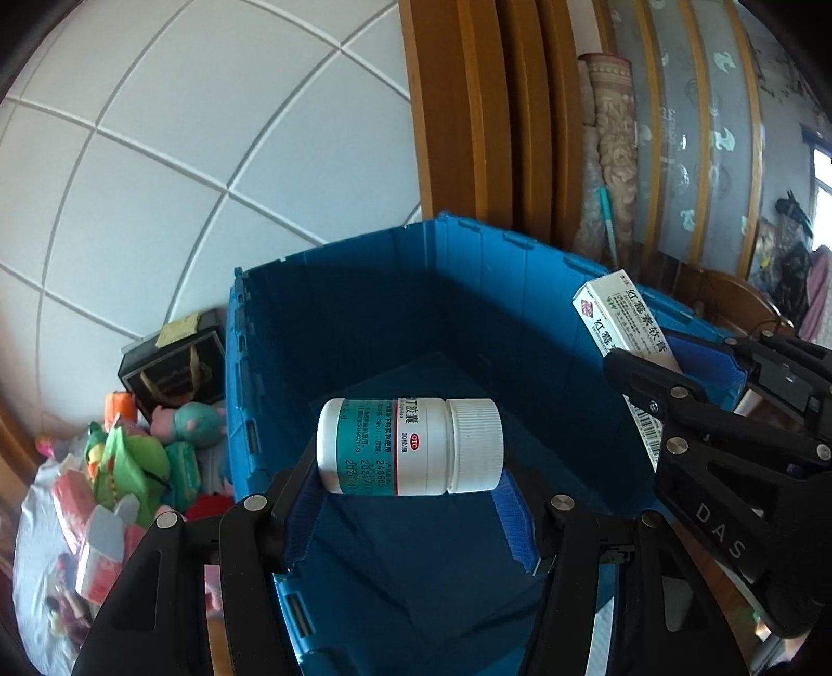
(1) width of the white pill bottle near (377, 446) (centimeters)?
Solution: 3.0
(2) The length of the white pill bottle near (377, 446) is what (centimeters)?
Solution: 5.6
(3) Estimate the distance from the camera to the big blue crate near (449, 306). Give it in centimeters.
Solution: 64.2
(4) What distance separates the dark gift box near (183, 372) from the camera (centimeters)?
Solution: 56.8
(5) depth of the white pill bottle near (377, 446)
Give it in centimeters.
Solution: 9.0
